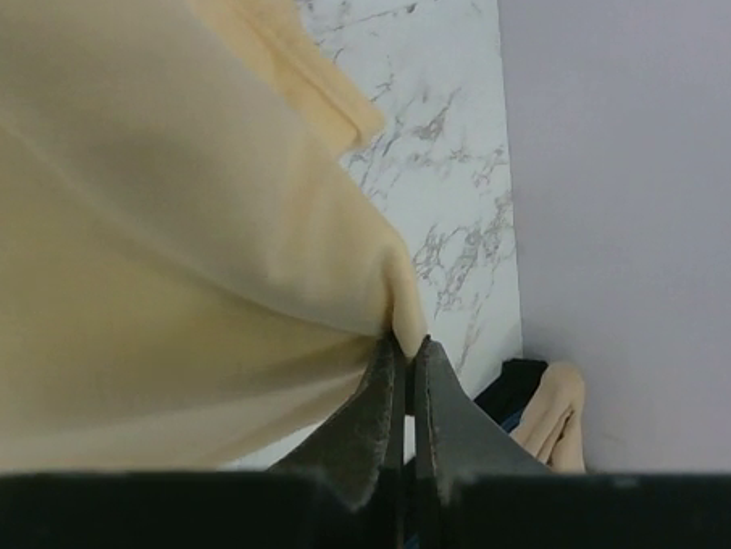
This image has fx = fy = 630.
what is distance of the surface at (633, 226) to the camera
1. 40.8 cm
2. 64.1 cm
1
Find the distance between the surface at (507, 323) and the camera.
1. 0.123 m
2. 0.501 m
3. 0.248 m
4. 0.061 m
2
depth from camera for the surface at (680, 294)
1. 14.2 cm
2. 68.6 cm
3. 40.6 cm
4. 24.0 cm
3
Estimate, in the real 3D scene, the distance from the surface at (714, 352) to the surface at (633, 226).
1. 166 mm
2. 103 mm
2
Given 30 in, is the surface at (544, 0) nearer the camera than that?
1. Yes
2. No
1
